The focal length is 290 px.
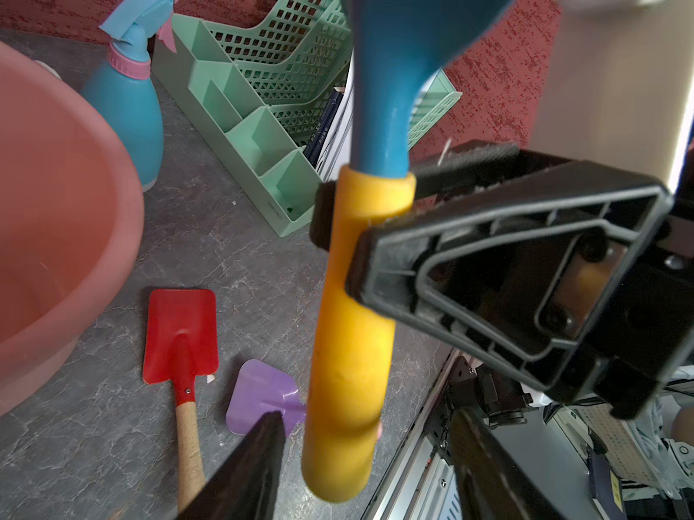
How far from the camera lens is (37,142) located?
208 millimetres

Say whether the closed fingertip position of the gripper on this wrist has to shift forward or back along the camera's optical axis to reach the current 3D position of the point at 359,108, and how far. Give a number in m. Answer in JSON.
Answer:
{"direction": "back", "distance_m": 0.039}

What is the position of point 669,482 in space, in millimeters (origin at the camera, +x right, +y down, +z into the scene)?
(891, 574, 743)

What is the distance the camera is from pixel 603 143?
0.087m

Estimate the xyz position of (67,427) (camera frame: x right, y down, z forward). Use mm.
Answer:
(-230, 130, 260)

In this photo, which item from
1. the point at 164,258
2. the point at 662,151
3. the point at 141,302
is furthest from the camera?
the point at 164,258

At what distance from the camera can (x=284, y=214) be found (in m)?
0.456

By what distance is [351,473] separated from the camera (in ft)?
0.293

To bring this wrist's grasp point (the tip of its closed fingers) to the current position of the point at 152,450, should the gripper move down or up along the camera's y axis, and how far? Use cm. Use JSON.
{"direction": "down", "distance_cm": 11.4}

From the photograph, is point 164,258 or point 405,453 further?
point 405,453

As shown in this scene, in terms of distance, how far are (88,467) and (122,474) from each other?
2.5cm

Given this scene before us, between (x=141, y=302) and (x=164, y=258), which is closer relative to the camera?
(x=141, y=302)

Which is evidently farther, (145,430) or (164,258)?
(164,258)

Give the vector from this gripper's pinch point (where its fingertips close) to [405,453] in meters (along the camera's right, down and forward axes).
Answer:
(0.081, 0.219, 0.333)

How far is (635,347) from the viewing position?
0.272 feet

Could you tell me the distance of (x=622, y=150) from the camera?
8.4 centimetres

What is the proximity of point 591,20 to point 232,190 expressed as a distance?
18.12 inches

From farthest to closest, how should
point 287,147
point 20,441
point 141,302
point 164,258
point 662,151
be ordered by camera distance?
point 287,147
point 164,258
point 141,302
point 20,441
point 662,151

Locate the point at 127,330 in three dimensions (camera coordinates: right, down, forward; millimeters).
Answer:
(-222, 67, 315)

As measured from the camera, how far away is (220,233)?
426 mm

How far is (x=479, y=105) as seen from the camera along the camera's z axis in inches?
24.74

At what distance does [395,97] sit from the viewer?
0.176ft

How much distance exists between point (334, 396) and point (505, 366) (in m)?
0.049

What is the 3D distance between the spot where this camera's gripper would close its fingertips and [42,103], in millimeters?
259

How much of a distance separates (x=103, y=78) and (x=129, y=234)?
0.204m

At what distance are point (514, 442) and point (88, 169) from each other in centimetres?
76.4

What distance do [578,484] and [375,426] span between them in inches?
35.55
